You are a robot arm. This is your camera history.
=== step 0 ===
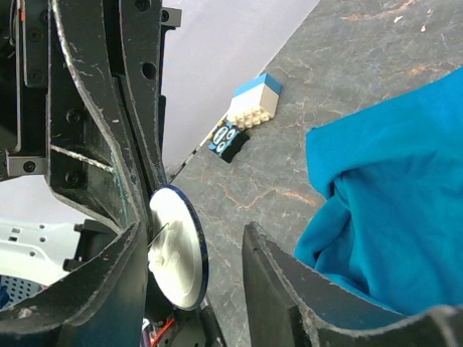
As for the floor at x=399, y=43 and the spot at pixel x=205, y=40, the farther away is the spot at pixel x=205, y=40.
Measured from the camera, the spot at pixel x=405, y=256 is 34 cm away.
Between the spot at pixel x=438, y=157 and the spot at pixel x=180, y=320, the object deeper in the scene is the spot at pixel x=180, y=320.
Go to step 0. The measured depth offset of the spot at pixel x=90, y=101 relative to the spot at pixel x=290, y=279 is 8 cm.
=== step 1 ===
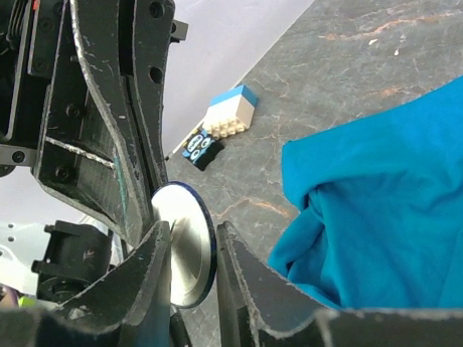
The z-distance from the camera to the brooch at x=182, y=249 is 14 cm.
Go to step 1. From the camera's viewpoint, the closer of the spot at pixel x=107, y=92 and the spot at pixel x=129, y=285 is the spot at pixel x=129, y=285.
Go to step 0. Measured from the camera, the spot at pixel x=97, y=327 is 7 cm away.
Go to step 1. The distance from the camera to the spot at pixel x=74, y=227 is 46 cm.
